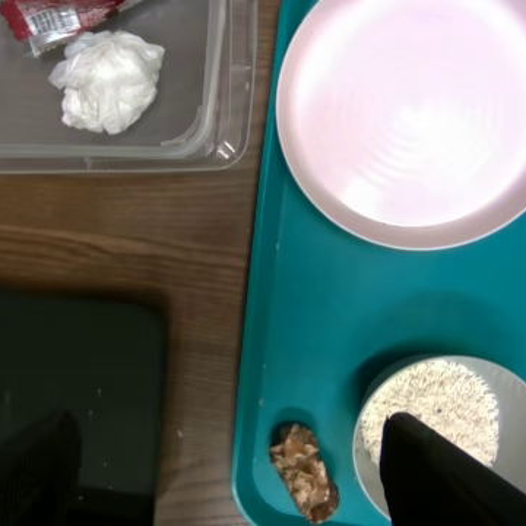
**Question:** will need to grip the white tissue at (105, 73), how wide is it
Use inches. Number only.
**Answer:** 2.8

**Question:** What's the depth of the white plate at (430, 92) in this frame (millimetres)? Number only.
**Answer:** 315

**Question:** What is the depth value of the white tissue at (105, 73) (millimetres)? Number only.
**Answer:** 300

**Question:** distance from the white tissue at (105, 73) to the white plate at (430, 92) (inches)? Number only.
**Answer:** 8.4

